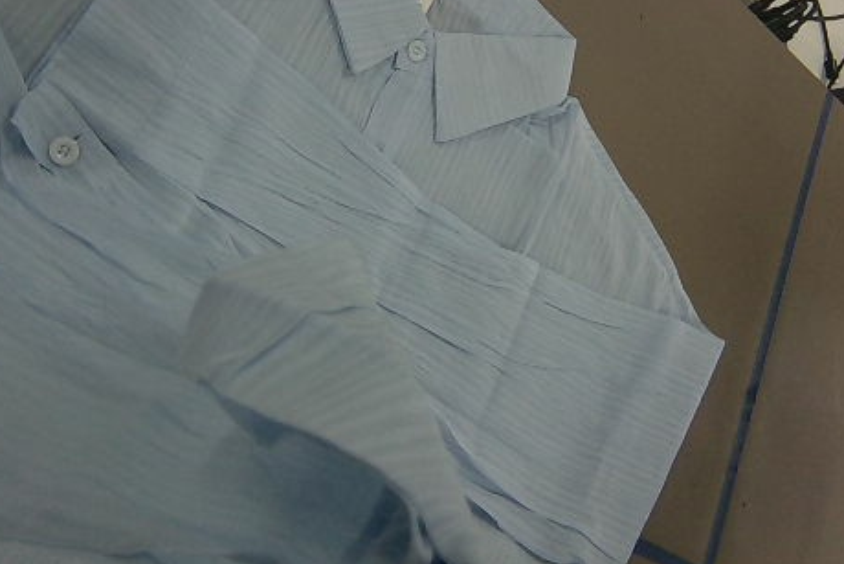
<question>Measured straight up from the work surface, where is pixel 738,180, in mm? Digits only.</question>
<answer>0</answer>
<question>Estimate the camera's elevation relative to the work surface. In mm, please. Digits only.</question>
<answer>398</answer>
